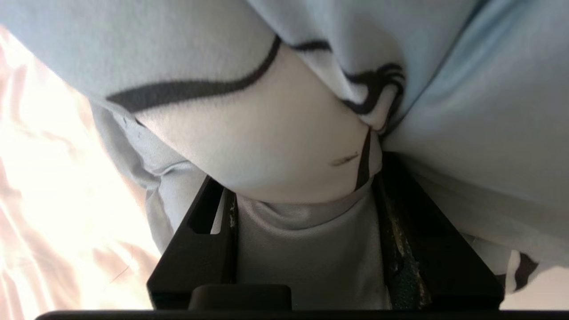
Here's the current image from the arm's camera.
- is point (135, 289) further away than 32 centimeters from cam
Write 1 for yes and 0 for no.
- 0
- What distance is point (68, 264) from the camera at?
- ~22.5 centimeters
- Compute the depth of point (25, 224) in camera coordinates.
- ~23.3 centimeters
